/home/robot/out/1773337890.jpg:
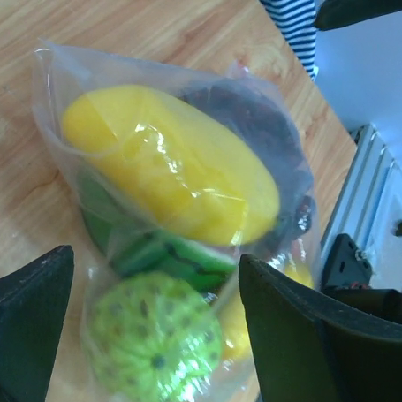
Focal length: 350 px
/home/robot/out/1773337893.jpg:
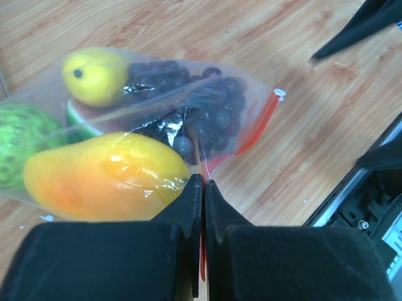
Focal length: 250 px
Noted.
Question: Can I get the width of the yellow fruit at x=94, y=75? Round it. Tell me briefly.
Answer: About 0.06 m, judging by the image.

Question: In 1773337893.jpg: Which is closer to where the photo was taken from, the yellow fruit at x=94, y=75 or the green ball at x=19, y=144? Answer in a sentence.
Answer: I'd say the green ball.

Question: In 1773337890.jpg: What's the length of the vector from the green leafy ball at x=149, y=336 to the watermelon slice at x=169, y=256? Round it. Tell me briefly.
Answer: 0.04 m or so.

